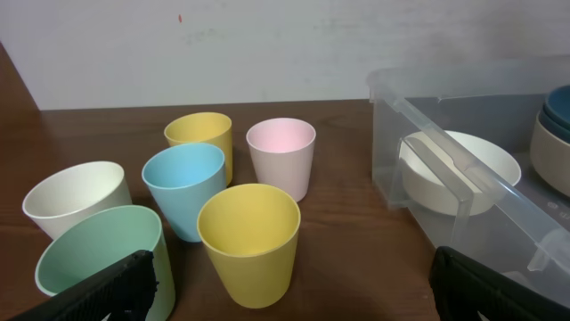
What is the Euclidean distance from the gripper fingertips to the container at <479, 99>? Answer in a sentence.
Answer:
The Euclidean distance from the gripper fingertips to the container at <479, 99> is 36.0 centimeters.
What's the fingertip-to-target distance if the target is the green cup at <121, 231>? Reply in plain English.
Answer:
Distance from the fingertips to the green cup at <121, 231>: 19.3 centimeters.
Relative distance to fingertips: is the blue bowl at <557, 106> or the small white bowl at <428, 192> closer? Answer in a sentence.
Answer:
From the fingertips, the nearer of the blue bowl at <557, 106> and the small white bowl at <428, 192> is the small white bowl.
how far is the yellow cup at <250, 215> off the gripper centerline, left or right? Answer in a sentence.
Answer:
The lateral offset of the yellow cup at <250, 215> from the gripper fingertips is 3.1 centimeters to the left.
